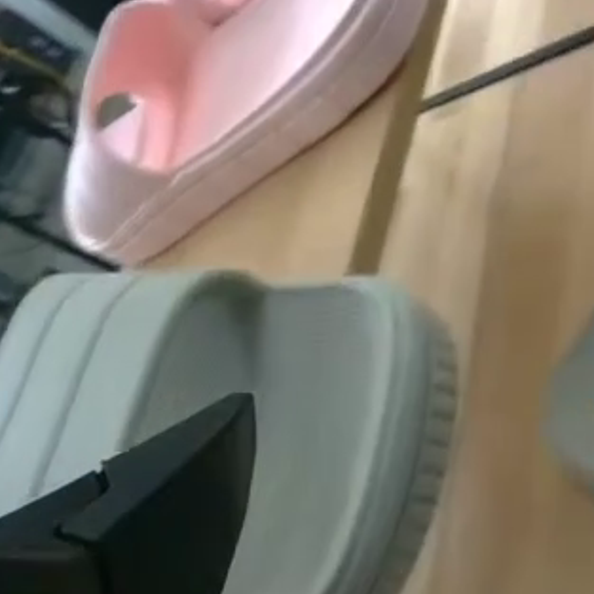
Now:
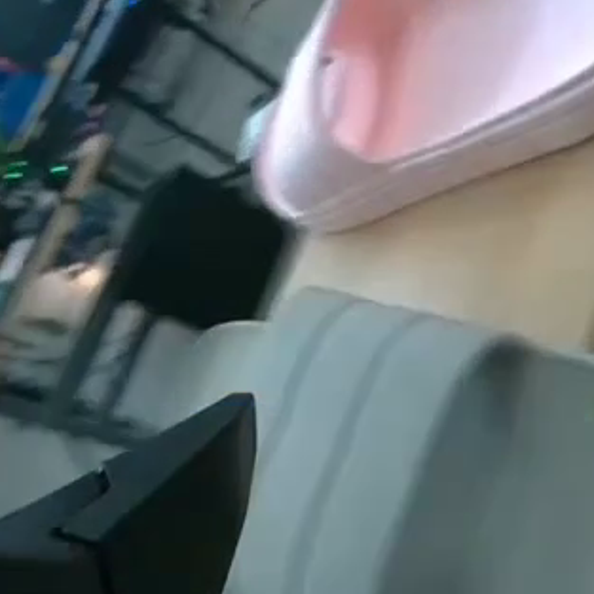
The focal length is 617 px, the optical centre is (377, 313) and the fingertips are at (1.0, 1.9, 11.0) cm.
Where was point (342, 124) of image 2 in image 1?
[144, 156]
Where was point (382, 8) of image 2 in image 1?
[161, 42]
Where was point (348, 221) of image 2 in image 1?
[150, 246]
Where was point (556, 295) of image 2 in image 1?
[313, 271]
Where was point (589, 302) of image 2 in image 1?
[340, 267]
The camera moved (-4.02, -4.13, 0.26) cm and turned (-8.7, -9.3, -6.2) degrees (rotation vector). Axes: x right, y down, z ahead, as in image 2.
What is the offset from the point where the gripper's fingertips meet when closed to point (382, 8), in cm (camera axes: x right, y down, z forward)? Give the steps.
Same point in image 1: (161, 42)
Lens distortion: small
Without the rotation = (161, 42) rotated by (8.7, 9.3, 6.2) degrees = (291, -83)
Shift in x = 291 - 382 = -91 px
Pixels from centre = 291 - 377 = -86 px
Depth = (focal length * move right - pixels from centre * move ahead) / shift = (617 * (-4.02) - (-86) * 0.26) / (-91) = (-2480.34 - (-22.36)) / (-91) = -2457.98 / (-91) = 27.0 cm
Right of the camera ≈ 0.2 cm
Down from the camera ≈ -13.5 cm
From the fingertips = (right, down, depth) - fingertips = (0.2, -13.5, 27.0) - (1.0, 1.9, 11.0) = (-0.8, -15.4, 16.0) cm
Is that point where the fingertips would close? no
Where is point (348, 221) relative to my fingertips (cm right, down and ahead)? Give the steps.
Same point in image 1: (150, 246)
Lens distortion: small
Without the rotation = (150, 246) rotated by (8.7, 9.3, 6.2) degrees = (266, 135)
Shift in y = 135 - 221 = -86 px
Pixels from centre = 135 - 313 = -178 px
Depth = (focal length * move down - pixels from centre * move ahead) / shift = (617 * (-4.13) - (-178) * 0.26) / (-86) = (-2548.21 - (-46.28)) / (-86) = -2501.93 / (-86) = 29.1 cm
Right of the camera = (x - centre x) * depth / focal length = (348 - 377) * 29.1 / 617 = -1.4 cm
Down from the camera = (y - centre y) * depth / focal length = (221 - 313) * 29.1 / 617 = -4.3 cm
From the fingertips = (right, down, depth) - fingertips = (-1.4, -4.3, 29.1) - (1.0, 1.9, 11.0) = (-2.4, -6.2, 18.1) cm
Is that point where the fingertips would close? no
